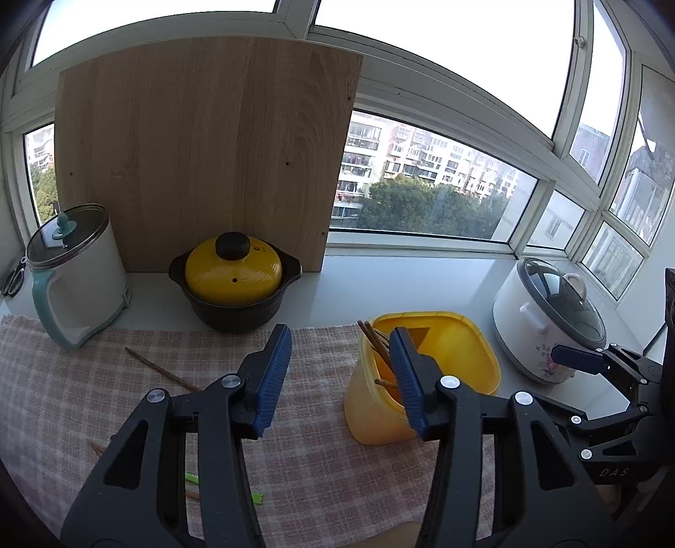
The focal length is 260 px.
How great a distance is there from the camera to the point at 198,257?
332 millimetres

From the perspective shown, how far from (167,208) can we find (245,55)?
0.28 metres

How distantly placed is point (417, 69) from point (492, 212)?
0.54 meters

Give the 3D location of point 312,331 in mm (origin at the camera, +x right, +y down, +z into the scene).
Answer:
(-40, 101, 397)

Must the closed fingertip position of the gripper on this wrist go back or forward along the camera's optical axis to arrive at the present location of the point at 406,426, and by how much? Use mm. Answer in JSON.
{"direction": "forward", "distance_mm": 65}

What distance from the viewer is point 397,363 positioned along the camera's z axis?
9.9cm

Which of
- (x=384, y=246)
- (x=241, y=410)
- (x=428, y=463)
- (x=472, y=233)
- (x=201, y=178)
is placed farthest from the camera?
(x=472, y=233)

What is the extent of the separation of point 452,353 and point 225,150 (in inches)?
16.93

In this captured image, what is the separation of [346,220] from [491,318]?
1.365 ft

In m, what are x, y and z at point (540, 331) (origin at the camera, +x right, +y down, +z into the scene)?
(0.331, 0.107, 0.322)

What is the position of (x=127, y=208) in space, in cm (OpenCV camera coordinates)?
(-36.1, -10.0, 33.0)

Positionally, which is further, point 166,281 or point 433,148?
point 433,148

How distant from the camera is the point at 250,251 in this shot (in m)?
0.36

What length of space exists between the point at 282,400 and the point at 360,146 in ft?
1.61

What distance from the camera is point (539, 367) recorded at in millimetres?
342

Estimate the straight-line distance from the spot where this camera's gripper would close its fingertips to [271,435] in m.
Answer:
0.22

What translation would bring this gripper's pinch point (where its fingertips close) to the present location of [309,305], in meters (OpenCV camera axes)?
(-0.049, 0.033, 0.314)

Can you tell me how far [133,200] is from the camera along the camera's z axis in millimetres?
328

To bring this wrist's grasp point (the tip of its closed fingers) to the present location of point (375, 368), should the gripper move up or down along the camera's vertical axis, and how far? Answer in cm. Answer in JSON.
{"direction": "down", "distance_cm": 5.0}

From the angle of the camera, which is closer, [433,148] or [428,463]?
[428,463]

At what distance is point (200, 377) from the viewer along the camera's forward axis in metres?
0.29

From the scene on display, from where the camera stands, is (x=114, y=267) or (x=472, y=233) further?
(x=472, y=233)

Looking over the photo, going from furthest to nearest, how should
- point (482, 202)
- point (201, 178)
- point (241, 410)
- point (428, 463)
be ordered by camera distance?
point (482, 202)
point (201, 178)
point (428, 463)
point (241, 410)

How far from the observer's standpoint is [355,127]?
1.575 feet

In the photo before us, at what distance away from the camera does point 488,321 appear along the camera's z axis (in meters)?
0.51

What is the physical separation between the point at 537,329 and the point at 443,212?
443mm

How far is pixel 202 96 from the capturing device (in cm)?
28.5
